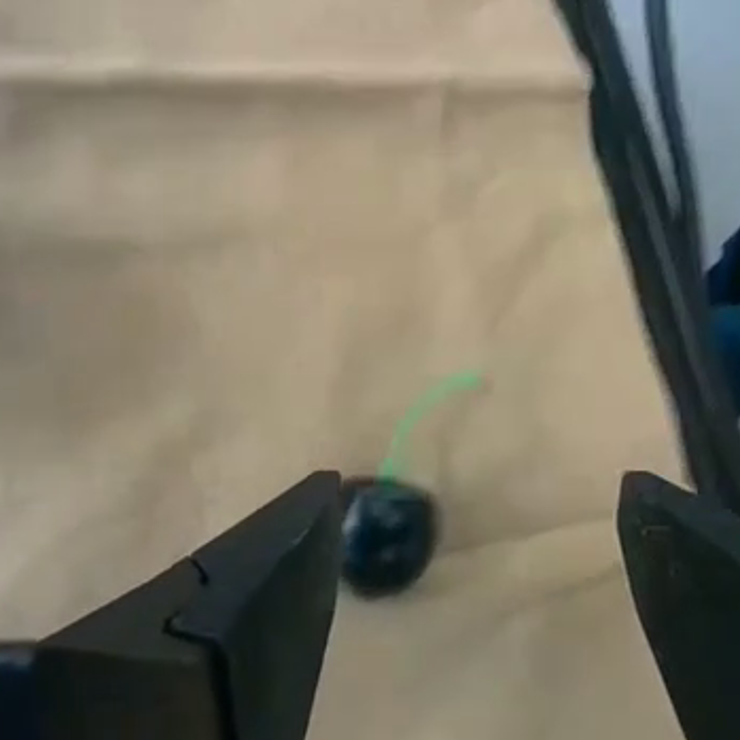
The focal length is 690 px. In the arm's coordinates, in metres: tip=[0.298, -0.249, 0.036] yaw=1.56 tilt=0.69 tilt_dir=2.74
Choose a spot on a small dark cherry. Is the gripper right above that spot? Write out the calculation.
Small dark cherry: pixel (382, 537)
Going straight down, the gripper lands at: (434, 524)
Error right in the picture ≈ -0.011 m
Error up in the picture ≈ -0.003 m
Picture right, in the arm's axes = (cos(yaw), sin(yaw)) = (cos(1.56), sin(1.56)) = (0.011, 1.000)
Picture up, in the arm's axes = (-sin(yaw), cos(yaw)) = (-1.000, 0.011)
Move = error right × picture right + error up × picture up = -0.011 × (0.011, 1.000) + (-0.003) × (-1.000, 0.011) = (0.003, -0.011) m
New position = tip + move = (0.298, -0.249) + (0.003, -0.011) = (0.301, -0.260) m
Length of the move = √(0.003² + (-0.011)²) = 0.011 m
Lined up (within 0.02 m)? 0.011 < 0.02, so yes
